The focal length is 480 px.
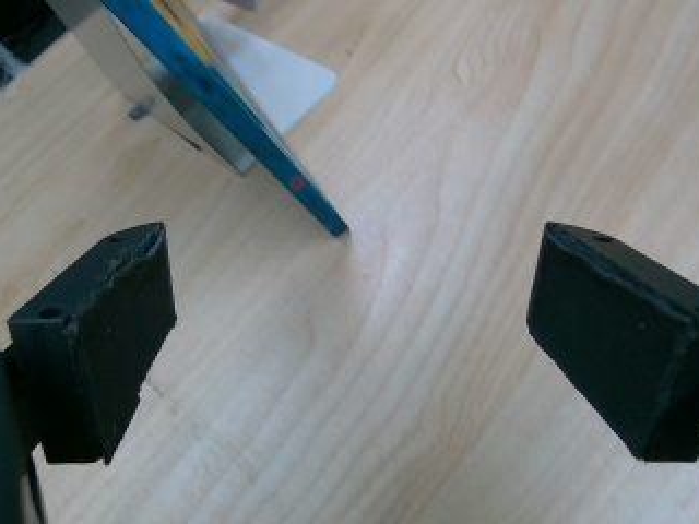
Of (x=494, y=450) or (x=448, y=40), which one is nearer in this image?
(x=494, y=450)

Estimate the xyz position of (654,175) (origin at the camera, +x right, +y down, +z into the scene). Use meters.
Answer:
(0.127, -0.036, 0.205)

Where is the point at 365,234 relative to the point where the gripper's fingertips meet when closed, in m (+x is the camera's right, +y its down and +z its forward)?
(0.009, -0.008, 0.115)

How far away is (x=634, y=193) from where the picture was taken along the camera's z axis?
0.668ft

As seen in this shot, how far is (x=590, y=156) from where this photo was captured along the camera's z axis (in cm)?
21.6

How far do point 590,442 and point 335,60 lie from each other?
23.4 centimetres

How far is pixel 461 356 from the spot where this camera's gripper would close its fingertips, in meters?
0.102

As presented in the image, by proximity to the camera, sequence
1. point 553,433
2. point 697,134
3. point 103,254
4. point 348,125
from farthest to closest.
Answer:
point 348,125, point 697,134, point 553,433, point 103,254

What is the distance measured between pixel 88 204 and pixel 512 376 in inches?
9.85

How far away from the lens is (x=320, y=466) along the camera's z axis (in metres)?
0.180

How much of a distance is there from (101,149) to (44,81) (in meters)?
0.115

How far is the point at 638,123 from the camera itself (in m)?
0.218

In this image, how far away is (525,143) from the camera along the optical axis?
0.743 ft

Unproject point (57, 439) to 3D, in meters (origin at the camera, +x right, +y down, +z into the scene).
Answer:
(-0.044, 0.027, 0.068)

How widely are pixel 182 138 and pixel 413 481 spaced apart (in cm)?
22.7

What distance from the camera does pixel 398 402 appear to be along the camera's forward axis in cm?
18.5

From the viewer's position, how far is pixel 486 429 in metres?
0.175

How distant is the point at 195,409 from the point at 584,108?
224mm

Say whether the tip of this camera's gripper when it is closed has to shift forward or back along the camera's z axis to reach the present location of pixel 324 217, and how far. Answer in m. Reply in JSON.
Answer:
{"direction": "forward", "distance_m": 0.102}

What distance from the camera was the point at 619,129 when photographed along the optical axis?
21.9cm

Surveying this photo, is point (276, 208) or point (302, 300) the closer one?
point (302, 300)

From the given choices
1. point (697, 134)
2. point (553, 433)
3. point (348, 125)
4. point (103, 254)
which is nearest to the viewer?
point (103, 254)

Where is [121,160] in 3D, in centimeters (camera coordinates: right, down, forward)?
(-14.3, -6.3, 28.6)

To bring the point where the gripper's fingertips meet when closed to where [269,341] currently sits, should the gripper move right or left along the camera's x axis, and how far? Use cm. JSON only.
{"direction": "left", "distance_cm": 3.3}

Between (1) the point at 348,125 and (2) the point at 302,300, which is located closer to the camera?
(2) the point at 302,300

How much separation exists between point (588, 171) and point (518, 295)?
0.219 feet

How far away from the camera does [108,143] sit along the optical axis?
0.976 feet
